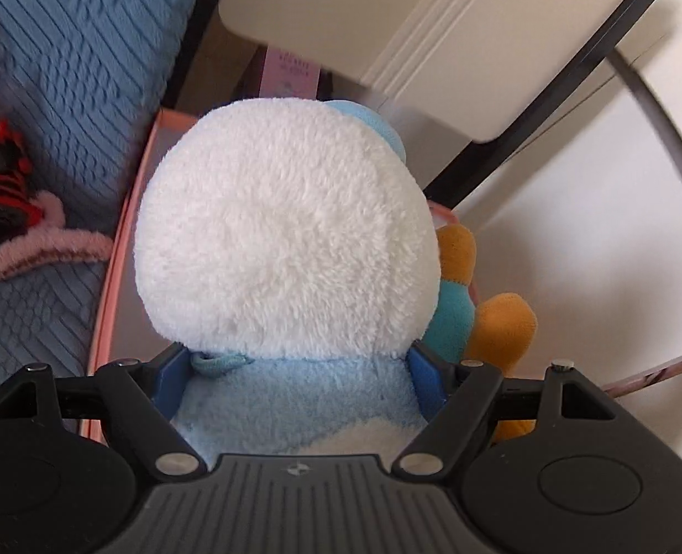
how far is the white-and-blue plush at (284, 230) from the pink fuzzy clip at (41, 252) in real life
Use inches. Around 10.6 inches, point to point.
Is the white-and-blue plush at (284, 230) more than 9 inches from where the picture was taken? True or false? False.
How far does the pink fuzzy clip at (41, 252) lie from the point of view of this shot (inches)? It's about 10.6 inches away.
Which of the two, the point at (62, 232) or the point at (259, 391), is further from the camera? The point at (62, 232) is further away.
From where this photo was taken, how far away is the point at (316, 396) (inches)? It's roughly 4.5 inches from the lens.
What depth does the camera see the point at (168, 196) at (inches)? About 4.6 inches.
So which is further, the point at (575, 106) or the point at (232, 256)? the point at (575, 106)
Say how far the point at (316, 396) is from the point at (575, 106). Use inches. approx 19.9 inches
